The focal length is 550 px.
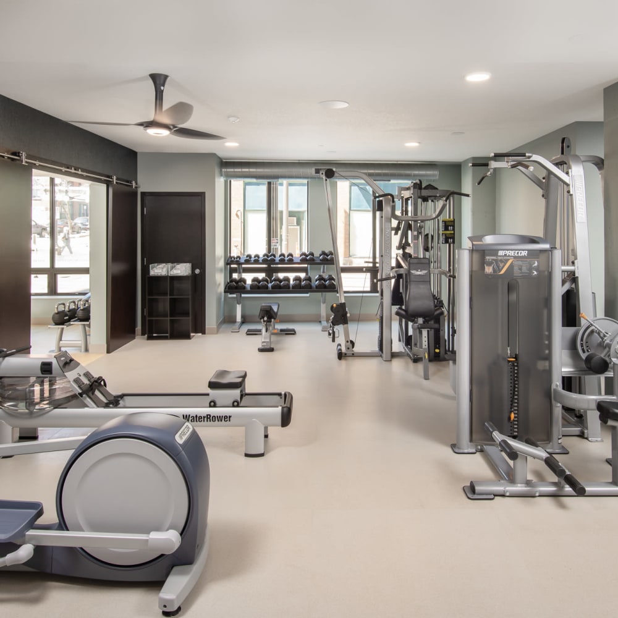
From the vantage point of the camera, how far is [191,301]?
7.68m

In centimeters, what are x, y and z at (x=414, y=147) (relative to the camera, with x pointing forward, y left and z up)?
(719, -139, 212)

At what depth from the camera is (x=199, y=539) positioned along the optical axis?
6.32 ft

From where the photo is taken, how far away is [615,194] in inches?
169

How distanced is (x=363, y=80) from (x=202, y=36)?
1.42 metres

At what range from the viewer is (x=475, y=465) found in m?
3.12

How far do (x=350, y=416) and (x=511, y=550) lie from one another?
6.33 ft

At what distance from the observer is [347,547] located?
2.22 meters

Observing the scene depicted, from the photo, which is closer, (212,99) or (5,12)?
(5,12)

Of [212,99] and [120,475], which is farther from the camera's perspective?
[212,99]

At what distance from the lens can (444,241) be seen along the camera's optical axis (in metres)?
5.94

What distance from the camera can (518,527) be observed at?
7.86ft

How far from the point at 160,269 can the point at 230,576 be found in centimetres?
591

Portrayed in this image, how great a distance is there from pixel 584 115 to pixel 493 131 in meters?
1.02

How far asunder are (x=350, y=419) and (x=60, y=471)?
1935 mm

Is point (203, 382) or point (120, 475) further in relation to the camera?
point (203, 382)

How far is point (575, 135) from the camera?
18.4ft

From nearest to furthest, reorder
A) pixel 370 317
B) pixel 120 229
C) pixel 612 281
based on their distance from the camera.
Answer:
pixel 612 281 → pixel 120 229 → pixel 370 317

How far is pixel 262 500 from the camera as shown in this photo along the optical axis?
2660 mm

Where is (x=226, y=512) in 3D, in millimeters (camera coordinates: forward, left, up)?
(2529, 381, -938)

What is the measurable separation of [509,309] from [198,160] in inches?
223

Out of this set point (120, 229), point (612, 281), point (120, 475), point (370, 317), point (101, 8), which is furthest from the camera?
point (370, 317)

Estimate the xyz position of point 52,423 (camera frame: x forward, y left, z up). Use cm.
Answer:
(316, 148, -66)
